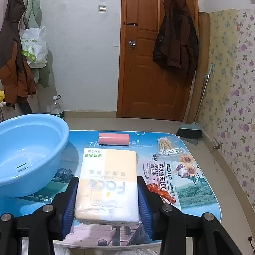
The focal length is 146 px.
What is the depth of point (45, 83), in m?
1.30
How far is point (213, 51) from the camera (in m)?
1.02
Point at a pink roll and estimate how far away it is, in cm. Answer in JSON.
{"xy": [113, 139], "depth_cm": 40.5}
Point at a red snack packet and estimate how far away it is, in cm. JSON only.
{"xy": [163, 180], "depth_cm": 29.9}
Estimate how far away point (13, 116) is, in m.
1.13
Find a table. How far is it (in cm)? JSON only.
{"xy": [190, 204], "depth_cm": 24.7}
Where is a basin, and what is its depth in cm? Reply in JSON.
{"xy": [17, 154], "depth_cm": 35.5}
